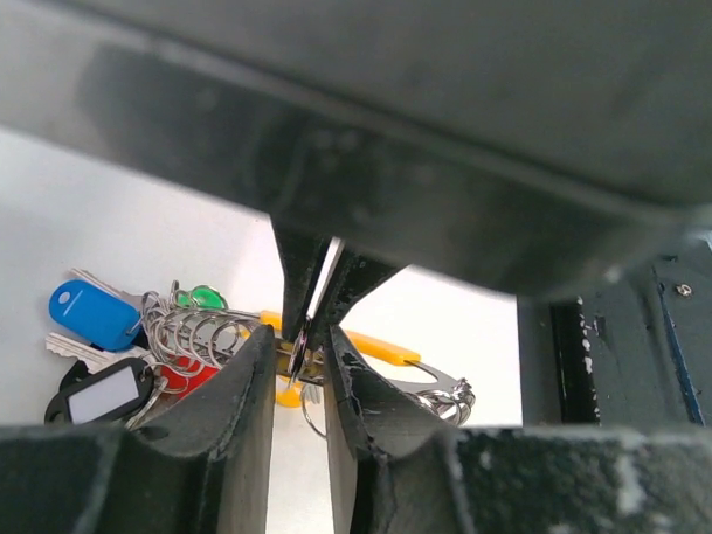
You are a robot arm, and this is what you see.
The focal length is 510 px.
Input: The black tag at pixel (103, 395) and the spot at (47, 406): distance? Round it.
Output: approx. 0.02 m
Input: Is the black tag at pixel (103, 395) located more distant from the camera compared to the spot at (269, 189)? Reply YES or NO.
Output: YES
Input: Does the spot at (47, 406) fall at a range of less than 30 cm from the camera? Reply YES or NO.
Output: YES
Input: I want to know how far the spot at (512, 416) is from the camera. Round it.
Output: approx. 0.26 m
